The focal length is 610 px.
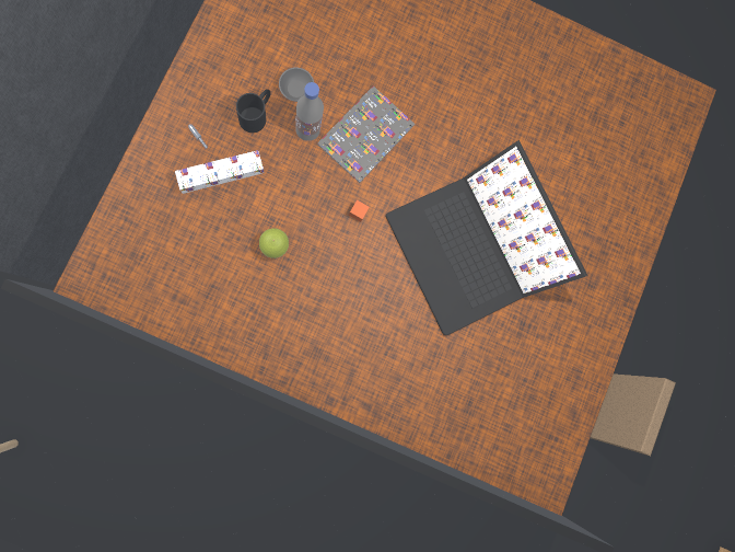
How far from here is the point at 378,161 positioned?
4.851ft

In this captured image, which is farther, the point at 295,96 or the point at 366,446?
the point at 295,96

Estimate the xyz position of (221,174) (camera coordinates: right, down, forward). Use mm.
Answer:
(-339, -235, 1395)

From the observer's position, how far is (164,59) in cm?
196.4

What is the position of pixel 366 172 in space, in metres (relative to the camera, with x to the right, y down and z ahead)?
(-0.001, -0.251, 1.471)

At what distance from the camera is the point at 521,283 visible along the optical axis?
4.824ft

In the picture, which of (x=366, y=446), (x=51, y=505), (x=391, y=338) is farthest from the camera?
(x=51, y=505)

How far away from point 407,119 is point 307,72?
268mm

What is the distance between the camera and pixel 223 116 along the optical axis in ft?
4.755

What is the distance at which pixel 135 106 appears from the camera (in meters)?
1.898

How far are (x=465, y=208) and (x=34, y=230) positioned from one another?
1147 millimetres

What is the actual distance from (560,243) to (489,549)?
1506 millimetres

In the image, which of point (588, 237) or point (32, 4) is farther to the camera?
point (588, 237)

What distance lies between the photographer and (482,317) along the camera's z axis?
1.465 metres

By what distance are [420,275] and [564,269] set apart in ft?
1.068

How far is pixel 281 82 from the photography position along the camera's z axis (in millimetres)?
1457

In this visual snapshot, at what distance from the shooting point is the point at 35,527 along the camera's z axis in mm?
2136
